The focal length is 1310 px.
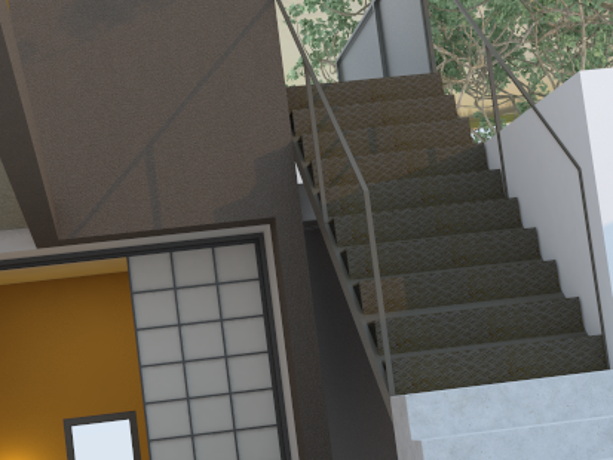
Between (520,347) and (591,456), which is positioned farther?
(520,347)

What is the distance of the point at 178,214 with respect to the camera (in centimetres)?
851

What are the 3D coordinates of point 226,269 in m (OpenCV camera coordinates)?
(-0.57, 0.28, 9.28)

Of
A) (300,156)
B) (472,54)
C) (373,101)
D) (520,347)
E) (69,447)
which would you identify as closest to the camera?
(520,347)

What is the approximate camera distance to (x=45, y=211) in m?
7.25

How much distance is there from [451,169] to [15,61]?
4125 mm

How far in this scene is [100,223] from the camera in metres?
8.42

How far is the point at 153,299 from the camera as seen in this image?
917cm

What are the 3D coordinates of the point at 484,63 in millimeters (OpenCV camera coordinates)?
(2126, -1995, 16018)

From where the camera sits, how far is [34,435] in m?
11.5

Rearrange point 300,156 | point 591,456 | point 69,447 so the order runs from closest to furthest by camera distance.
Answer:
point 591,456 < point 300,156 < point 69,447

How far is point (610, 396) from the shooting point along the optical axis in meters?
6.36

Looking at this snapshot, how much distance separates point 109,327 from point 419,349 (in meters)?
5.46

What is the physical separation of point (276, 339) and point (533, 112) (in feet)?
8.67

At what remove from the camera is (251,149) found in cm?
864

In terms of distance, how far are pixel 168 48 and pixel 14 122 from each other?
3.62 m

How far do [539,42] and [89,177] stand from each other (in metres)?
8.45

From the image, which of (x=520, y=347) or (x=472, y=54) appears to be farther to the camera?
(x=472, y=54)

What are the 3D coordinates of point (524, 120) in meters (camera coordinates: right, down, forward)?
(1.24, -0.62, 7.64)

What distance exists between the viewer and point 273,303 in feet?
29.9

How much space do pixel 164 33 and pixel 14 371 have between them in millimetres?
4226

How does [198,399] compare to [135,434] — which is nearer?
[198,399]

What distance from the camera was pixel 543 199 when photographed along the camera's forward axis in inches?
293
